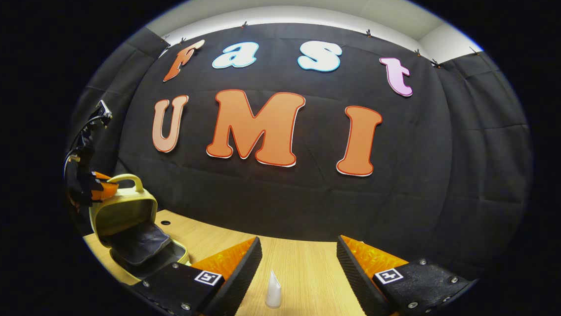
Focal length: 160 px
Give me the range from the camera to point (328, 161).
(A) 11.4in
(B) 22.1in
B
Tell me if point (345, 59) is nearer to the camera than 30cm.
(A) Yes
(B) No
B
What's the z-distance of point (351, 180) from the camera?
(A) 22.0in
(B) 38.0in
A
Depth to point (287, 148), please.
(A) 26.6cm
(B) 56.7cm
B
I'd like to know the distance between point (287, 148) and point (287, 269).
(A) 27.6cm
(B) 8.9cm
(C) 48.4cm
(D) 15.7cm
C
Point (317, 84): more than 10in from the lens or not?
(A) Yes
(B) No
A
